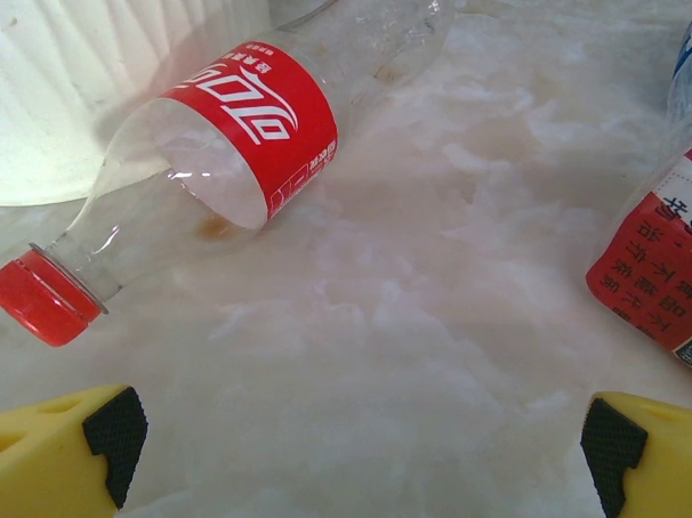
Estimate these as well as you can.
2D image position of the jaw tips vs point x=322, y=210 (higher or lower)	lower
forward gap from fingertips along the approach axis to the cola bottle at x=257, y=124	9.3 centimeters
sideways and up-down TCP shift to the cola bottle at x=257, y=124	left: 3.7 centimeters, up: 4.1 centimeters
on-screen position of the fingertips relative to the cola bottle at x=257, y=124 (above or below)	below
